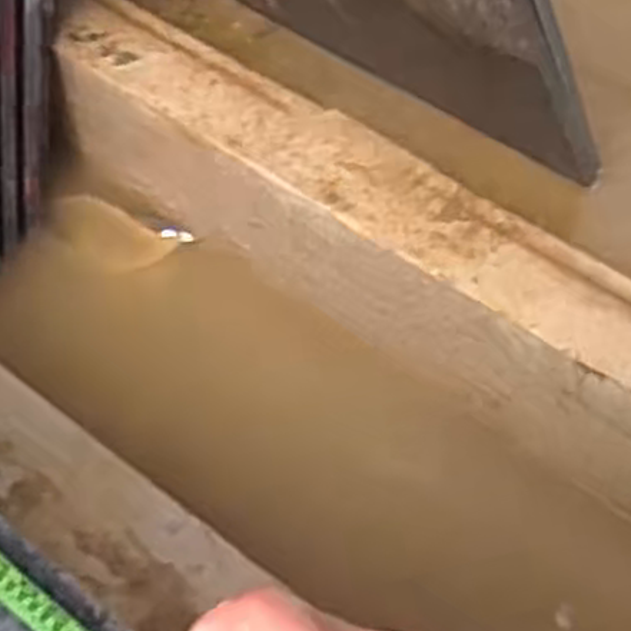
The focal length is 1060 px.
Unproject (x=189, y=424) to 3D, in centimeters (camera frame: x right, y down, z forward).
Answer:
(-14.2, 12.2, 129.9)

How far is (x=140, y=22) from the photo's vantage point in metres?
1.240

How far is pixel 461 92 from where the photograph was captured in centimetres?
110.1

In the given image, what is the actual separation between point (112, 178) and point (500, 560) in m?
0.619

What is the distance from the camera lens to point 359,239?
3.440 ft

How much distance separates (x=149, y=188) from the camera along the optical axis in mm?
1273

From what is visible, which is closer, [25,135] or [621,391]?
[621,391]

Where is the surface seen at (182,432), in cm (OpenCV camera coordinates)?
(-15.0, 13.2, 130.3)

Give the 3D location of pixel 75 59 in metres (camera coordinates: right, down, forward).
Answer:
(-0.270, -0.290, 1.215)

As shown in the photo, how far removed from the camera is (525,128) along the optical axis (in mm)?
1085

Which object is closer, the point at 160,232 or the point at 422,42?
the point at 422,42

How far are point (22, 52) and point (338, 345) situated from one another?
0.467 metres

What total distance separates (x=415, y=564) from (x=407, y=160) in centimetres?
43.0

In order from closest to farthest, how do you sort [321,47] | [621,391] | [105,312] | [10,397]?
[621,391], [10,397], [321,47], [105,312]

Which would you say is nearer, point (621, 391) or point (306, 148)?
point (621, 391)

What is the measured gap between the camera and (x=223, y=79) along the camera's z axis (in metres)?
1.174

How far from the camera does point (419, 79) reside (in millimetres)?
1127

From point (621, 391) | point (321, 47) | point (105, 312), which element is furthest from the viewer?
point (105, 312)

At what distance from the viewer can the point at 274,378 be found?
124.5cm

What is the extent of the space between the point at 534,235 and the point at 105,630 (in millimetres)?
555

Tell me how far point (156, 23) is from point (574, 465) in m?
0.685

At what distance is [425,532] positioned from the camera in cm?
115.7

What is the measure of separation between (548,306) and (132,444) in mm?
574
